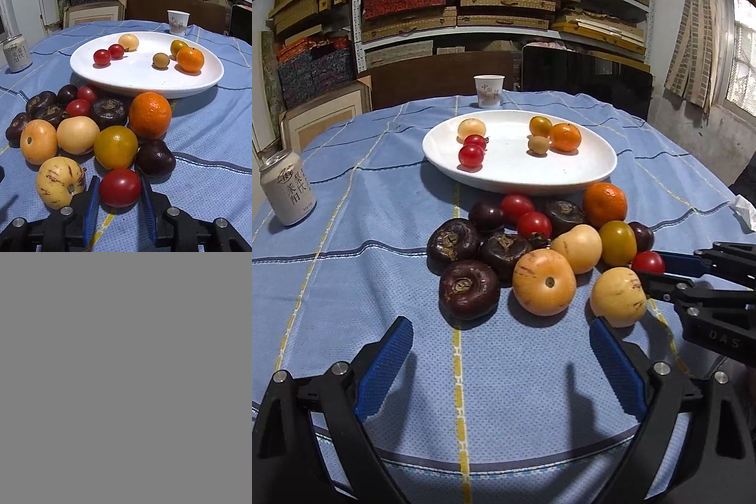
> depth of the point at 233,89
A rough figure will do.
It's roughly 23 cm from the lens.
> Of the point at 83,83 and the point at 120,200, which is a longer way from the camera?
The farther one is the point at 83,83.
> How far is the point at 185,191 from where the picture was taken? A rough figure will do.
12 cm or so.
> Estimate the true distance between the point at 150,199 and the point at 233,89. A rough figure will do.
Close to 24 cm.
